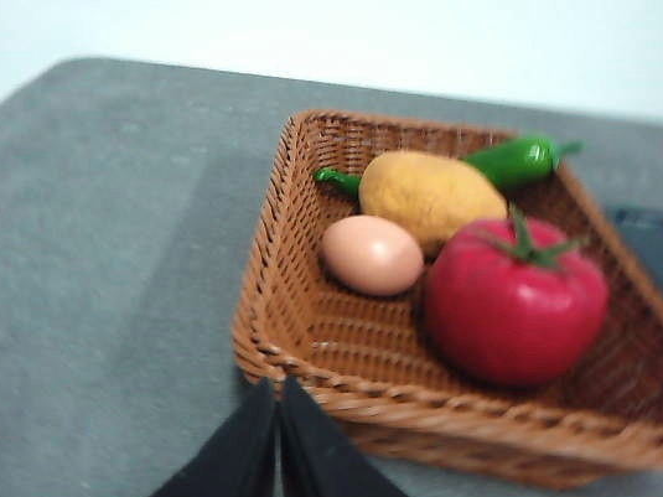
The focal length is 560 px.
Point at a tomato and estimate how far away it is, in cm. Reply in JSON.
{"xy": [514, 304], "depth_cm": 24.1}
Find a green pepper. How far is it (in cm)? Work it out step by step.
Location: (518, 161)
Endpoints: (517, 137), (531, 181)
Size in the image = sqrt((531 - 517)^2 + (181 - 137)^2) = 46 px
Physical size: about 3.2 cm
Depth = focal length * physical size / size in the image = 560 * 3.2 / 46 = 39.0 cm
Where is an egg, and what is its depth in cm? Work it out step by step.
Location: (369, 252)
Endpoints: (360, 292), (384, 219)
Size in the image = sqrt((384 - 360)^2 + (292 - 219)^2) = 77 px
Physical size: about 4.4 cm
Depth = focal length * physical size / size in the image = 560 * 4.4 / 77 = 32.0 cm
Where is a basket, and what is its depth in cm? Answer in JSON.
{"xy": [358, 351], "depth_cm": 29.1}
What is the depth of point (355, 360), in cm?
28.8
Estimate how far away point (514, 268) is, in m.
0.25
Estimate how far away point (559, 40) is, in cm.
67.1
